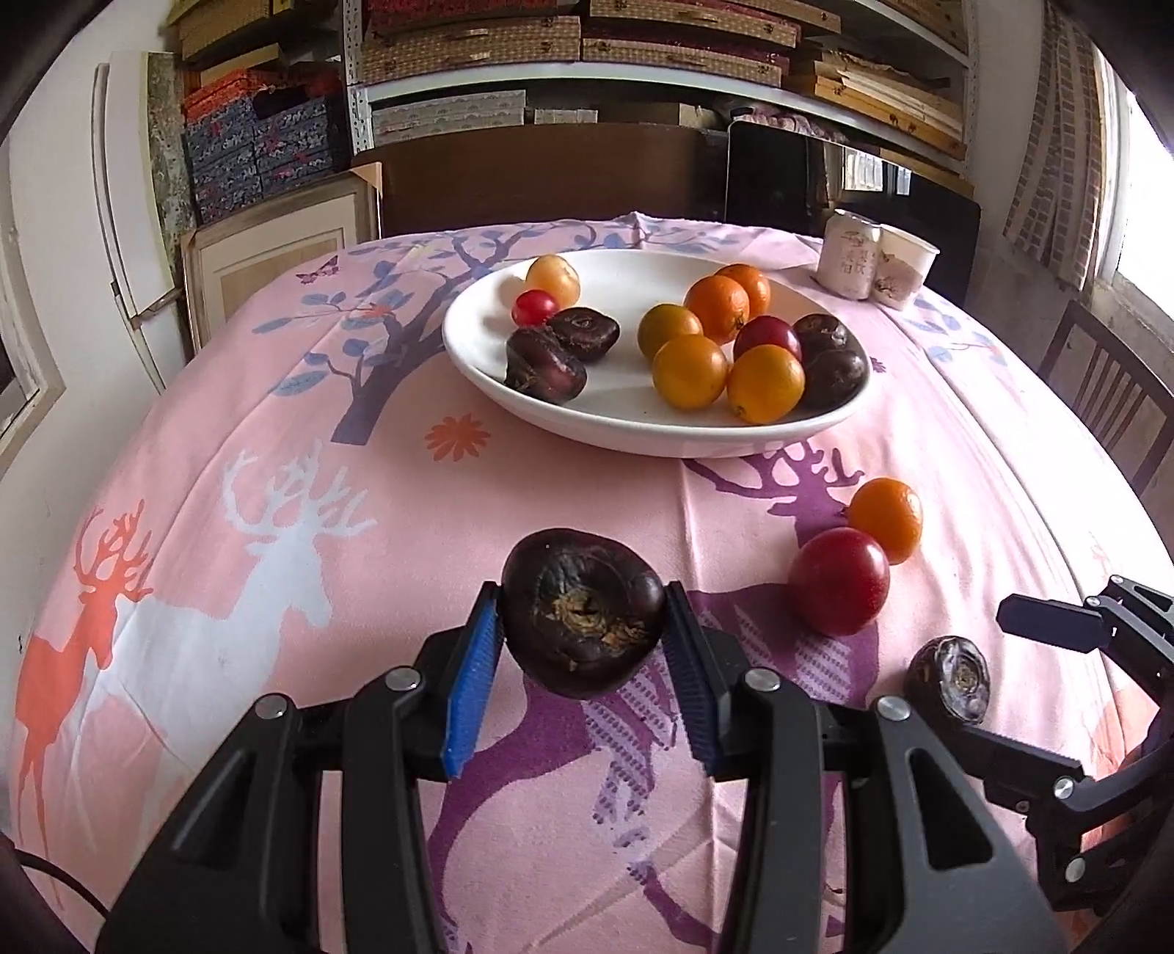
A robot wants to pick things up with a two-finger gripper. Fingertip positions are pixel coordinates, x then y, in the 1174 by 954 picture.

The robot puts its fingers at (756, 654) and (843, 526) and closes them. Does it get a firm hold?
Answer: Yes

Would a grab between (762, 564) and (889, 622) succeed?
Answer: Yes

